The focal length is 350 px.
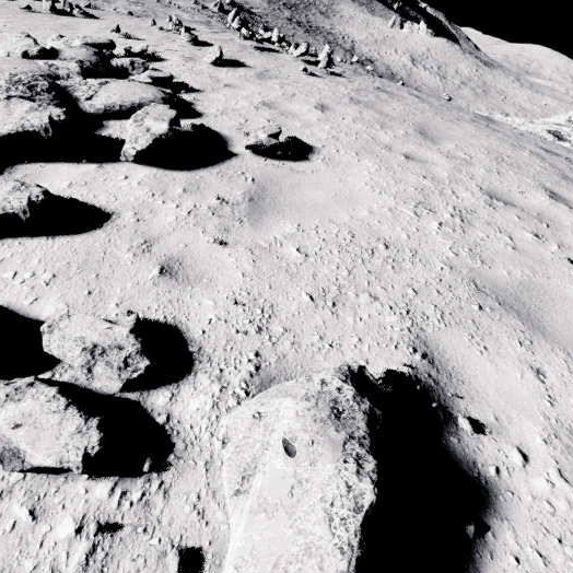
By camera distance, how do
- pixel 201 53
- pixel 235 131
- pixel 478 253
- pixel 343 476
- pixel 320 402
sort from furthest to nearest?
1. pixel 201 53
2. pixel 235 131
3. pixel 478 253
4. pixel 320 402
5. pixel 343 476

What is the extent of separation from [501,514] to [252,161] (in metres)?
4.10

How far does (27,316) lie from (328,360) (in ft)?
6.89

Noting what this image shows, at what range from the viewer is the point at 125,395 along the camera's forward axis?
2.11m

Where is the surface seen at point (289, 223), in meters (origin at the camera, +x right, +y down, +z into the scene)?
(0.03, -0.65, 3.51)

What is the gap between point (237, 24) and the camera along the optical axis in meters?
25.8

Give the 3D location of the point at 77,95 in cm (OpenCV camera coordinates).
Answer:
(-310, -284, 500)

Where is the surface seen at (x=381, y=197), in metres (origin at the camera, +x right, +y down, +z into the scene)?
(1.15, -1.09, 4.16)

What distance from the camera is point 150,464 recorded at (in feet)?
5.97

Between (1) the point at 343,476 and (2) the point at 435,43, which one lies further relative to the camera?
(2) the point at 435,43

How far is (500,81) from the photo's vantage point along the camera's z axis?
62421 millimetres

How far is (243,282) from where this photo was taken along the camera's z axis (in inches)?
111

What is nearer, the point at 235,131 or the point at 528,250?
the point at 528,250

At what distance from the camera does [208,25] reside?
1735 centimetres

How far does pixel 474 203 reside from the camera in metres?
4.31

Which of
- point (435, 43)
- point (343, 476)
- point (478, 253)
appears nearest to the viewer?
point (343, 476)

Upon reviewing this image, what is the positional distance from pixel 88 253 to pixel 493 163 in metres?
5.84

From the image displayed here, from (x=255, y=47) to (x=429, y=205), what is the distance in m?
10.3

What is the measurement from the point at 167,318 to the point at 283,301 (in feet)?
2.79

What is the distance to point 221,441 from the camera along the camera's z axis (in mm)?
1962

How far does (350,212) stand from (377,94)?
19.6ft

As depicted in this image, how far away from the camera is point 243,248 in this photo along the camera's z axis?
313 cm
